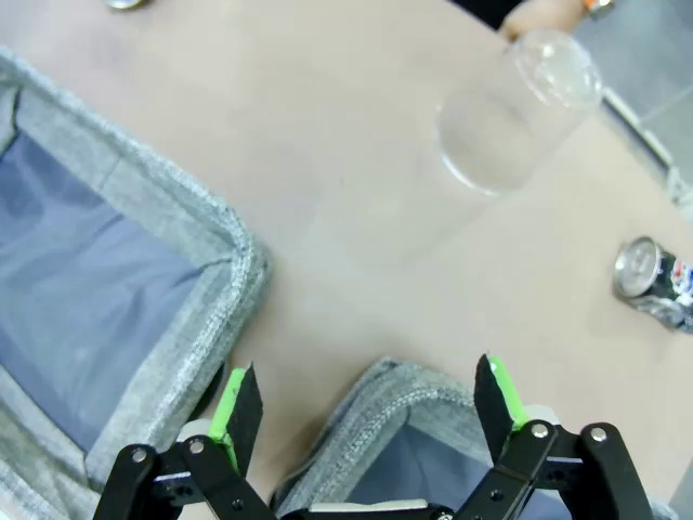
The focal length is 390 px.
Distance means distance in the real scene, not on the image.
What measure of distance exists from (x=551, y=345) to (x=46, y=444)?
37.6cm

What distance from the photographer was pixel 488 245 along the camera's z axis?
0.269 m

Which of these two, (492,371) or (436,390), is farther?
(436,390)

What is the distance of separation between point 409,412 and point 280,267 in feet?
0.396

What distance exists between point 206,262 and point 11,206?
0.579ft

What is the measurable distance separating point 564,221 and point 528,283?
0.205 feet

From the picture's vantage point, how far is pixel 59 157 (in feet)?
0.768

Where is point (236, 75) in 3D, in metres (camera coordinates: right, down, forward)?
(-0.079, -0.142, 0.265)

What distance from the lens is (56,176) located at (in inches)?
9.19

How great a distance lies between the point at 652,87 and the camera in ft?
3.819

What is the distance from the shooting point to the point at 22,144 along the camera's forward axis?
0.231m

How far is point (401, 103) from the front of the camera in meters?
0.276

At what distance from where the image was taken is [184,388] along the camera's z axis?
162mm

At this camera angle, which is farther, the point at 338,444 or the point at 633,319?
the point at 633,319

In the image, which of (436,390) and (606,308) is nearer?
(436,390)

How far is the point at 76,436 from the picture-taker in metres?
0.213

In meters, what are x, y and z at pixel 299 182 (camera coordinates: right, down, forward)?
(-0.029, -0.057, 0.259)
